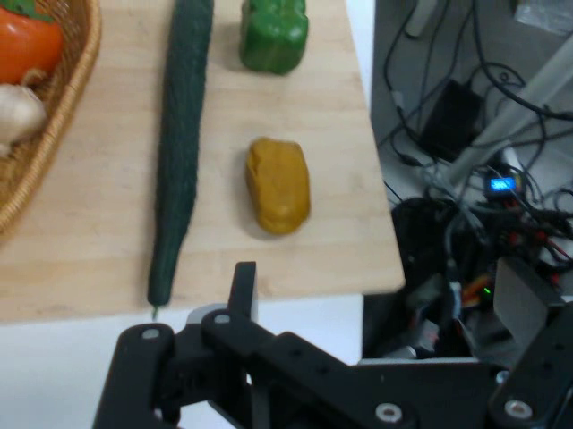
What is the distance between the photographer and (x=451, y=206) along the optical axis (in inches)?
36.70

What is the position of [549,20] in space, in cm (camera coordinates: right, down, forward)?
(76.9, -57.1, 160.4)

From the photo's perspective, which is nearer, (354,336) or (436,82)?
(354,336)

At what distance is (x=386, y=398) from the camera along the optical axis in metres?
0.099

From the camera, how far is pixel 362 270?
50.0 cm

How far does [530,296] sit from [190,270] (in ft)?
1.141

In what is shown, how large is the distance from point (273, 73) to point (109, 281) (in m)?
0.270

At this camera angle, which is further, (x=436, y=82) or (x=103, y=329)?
(x=436, y=82)

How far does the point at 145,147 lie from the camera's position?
1.664 feet

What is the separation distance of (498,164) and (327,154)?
2.237ft

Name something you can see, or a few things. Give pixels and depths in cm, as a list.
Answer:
- cucumber (180, 144): 47.6 cm

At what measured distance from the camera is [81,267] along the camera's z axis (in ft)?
1.479

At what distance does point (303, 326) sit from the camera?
475 mm

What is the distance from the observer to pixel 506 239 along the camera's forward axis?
83.2cm

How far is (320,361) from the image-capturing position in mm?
112

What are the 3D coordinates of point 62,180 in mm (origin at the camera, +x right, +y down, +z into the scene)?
(-197, -30, 478)

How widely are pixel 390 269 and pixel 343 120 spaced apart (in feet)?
0.544

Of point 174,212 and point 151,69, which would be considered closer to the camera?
point 174,212
